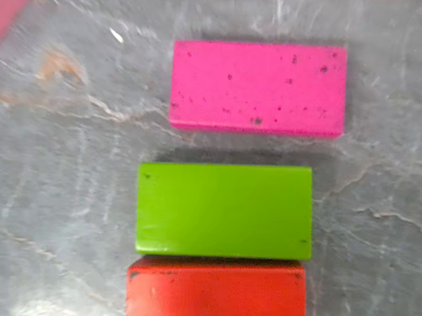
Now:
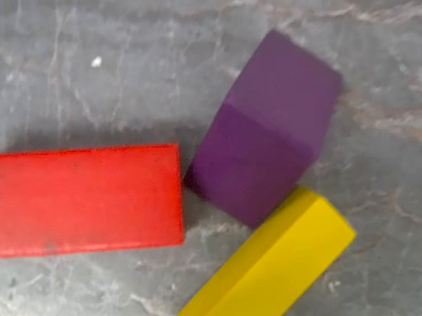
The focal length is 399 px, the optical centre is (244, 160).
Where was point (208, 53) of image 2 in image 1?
out of view
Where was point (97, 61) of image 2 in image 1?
out of view
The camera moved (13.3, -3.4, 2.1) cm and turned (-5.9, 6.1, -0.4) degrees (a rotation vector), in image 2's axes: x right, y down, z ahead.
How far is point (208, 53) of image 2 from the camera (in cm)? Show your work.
Match in image 1: out of view, so can't triangulate
Depth by eye ≈ 13.4 cm
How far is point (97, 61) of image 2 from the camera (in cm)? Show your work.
Match in image 1: out of view, so can't triangulate
Depth by eye ≈ 13.2 cm
